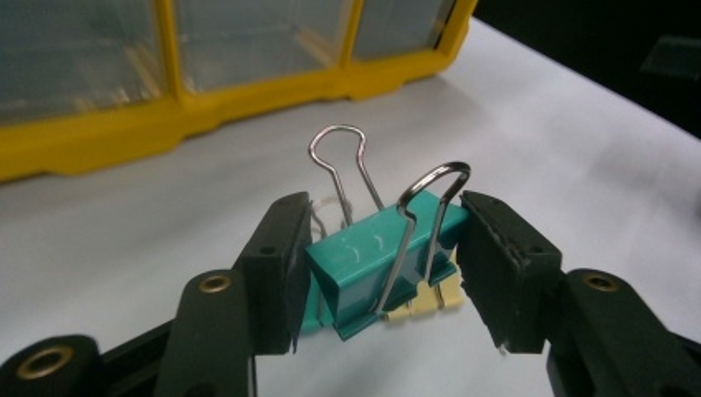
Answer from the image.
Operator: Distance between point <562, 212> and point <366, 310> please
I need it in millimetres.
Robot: ~224 mm
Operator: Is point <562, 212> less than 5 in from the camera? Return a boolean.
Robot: False
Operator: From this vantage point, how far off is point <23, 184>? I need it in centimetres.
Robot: ~16.4 cm
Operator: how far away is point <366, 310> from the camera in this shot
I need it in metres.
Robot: ~0.084 m
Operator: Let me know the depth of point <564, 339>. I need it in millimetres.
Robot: ~66 mm
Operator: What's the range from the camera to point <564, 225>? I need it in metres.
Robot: ~0.242 m
